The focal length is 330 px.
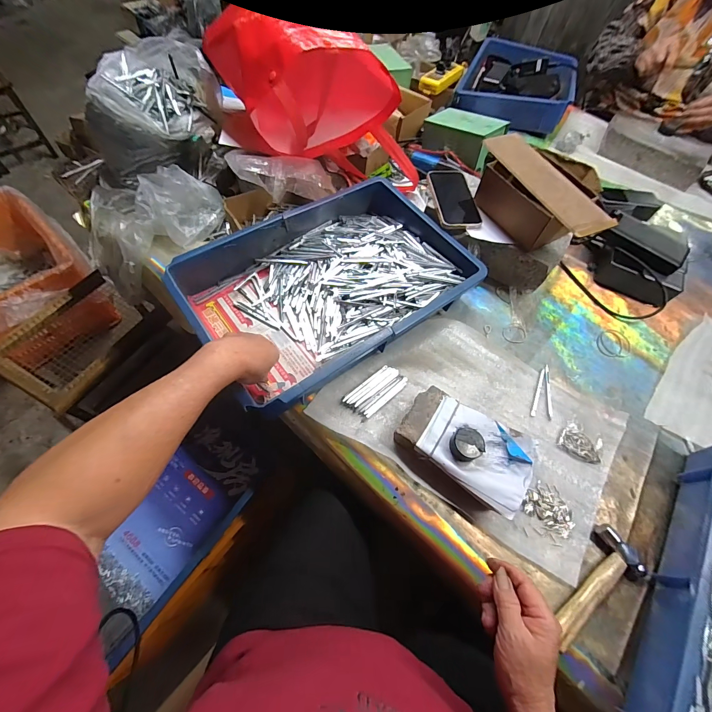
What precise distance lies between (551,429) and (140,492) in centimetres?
51.1

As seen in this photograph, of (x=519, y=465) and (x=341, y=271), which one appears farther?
(x=341, y=271)

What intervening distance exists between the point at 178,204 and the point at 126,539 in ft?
2.018

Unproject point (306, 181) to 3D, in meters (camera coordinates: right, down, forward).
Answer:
(-0.088, -0.312, 0.587)

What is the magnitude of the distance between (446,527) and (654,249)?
0.609 m

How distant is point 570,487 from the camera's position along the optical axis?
17.57 inches

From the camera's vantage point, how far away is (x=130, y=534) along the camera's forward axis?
60.5 centimetres

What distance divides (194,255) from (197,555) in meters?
0.486

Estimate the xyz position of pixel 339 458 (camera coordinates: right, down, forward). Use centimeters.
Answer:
(-2.4, 14.6, 46.6)

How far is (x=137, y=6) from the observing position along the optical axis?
1180 millimetres

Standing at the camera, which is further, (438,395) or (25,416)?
(25,416)

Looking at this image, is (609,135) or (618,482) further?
(609,135)

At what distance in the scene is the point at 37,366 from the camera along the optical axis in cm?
96.0

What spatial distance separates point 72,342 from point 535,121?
56.55 inches

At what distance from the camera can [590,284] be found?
62.4 centimetres

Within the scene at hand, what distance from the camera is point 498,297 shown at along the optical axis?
59.9 centimetres

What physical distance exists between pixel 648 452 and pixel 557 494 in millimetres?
164

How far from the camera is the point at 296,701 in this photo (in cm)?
21.2

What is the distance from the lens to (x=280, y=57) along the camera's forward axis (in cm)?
47.7

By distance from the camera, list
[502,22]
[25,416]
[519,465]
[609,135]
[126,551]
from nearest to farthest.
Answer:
[519,465] < [126,551] < [609,135] < [25,416] < [502,22]

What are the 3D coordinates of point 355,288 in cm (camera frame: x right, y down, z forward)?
(0.0, -11.0, 53.8)

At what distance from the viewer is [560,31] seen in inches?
47.57

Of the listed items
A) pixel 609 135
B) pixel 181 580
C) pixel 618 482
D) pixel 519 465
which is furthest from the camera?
pixel 609 135
